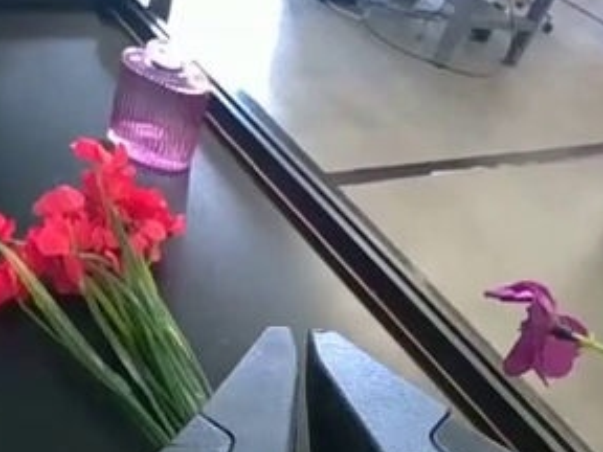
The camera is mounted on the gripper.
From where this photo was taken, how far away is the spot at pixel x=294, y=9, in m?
Approximately 3.301m.

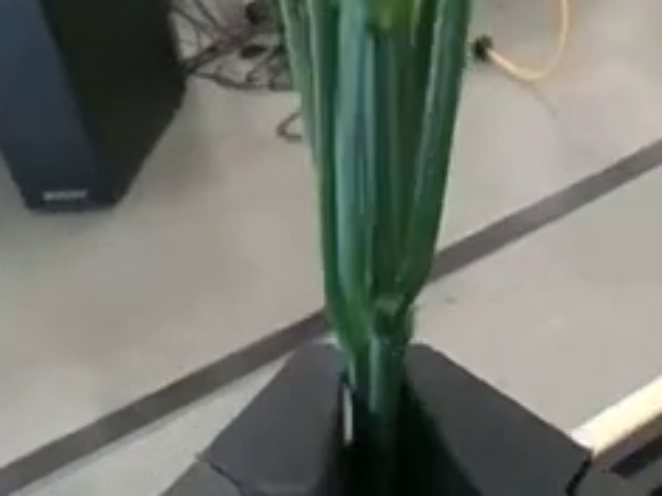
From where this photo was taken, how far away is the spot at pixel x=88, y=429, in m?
Approximately 1.553m.

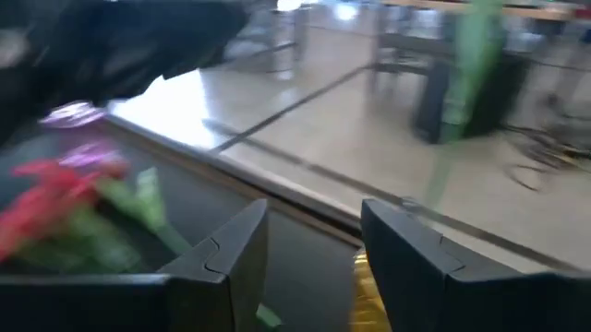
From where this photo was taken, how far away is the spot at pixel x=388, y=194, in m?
Approximately 1.659m.

